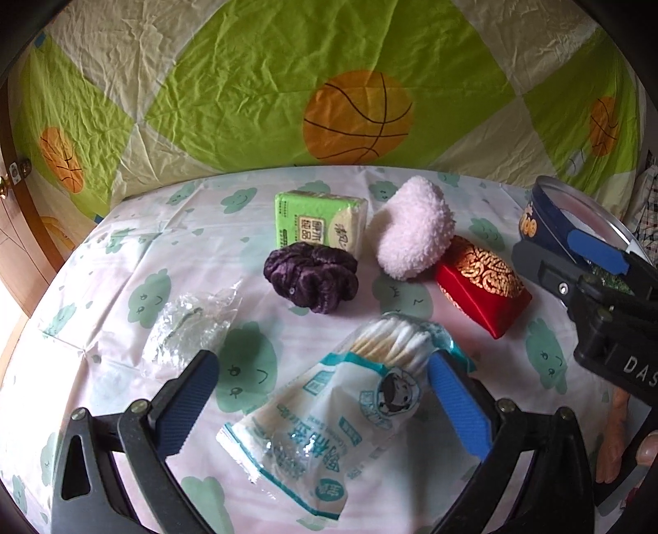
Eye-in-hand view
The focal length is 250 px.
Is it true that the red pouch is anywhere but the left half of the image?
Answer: yes
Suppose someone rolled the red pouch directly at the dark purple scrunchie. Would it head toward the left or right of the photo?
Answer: left
